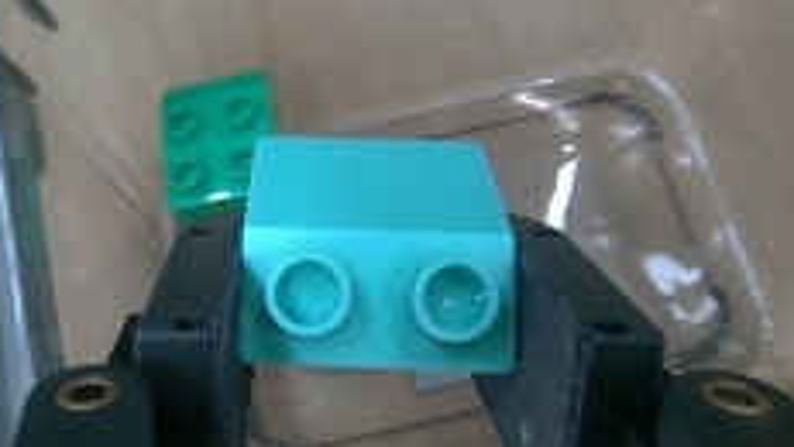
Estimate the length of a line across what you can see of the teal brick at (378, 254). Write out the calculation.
Real span ≈ 3.4 cm
Edge pixels: (245, 254), (513, 254)
Apparent span = 513 - 245 = 268 px
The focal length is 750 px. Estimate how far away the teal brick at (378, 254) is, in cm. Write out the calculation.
Depth = focal length * real span / apparent span = 750 * 3.4 / 268 = 9.5 cm
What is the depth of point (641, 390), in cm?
7.5
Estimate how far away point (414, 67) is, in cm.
28.9
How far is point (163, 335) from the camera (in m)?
0.074
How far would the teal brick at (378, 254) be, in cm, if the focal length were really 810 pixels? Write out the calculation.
Depth = focal length * real span / apparent span = 810 * 3.4 / 268 = 10.3 cm
